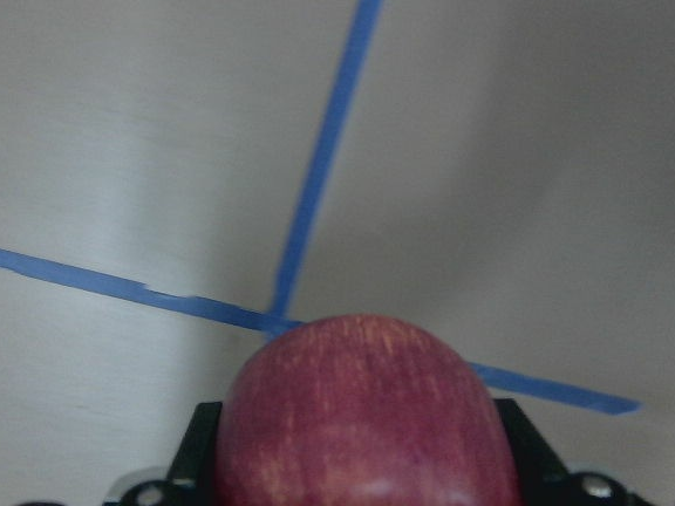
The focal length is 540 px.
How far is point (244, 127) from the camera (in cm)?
24.0
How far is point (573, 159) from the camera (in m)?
0.245
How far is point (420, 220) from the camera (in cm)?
25.0
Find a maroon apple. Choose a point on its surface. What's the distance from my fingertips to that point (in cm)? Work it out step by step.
Where the fingertips would meet: at (353, 421), depth ~ 16.0 cm
Maroon apple: at (356, 411), depth ~ 11.6 cm
Forward = object depth - fingertip depth = 11.6 - 16.0 = -4.4 cm
Right of the fingertips ~ -0.3 cm
Down from the fingertips ~ -1.8 cm
Distance = sqrt(forward**2 + right**2 + down**2) = sqrt((-4.4)**2 + (-0.3)**2 + (-1.8)**2) = 4.8 cm
